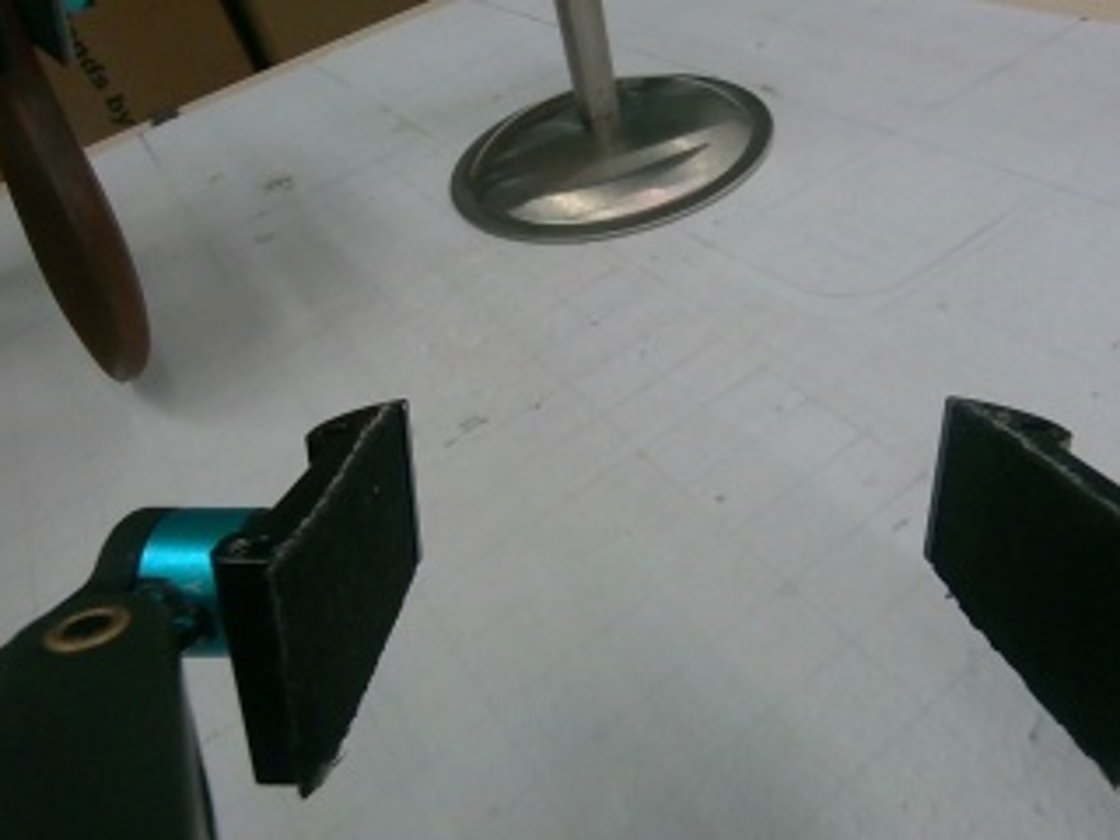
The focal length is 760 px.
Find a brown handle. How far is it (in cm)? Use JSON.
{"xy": [68, 218], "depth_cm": 22.3}
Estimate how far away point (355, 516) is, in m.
0.081
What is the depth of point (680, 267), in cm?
27.4
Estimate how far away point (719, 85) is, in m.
0.364
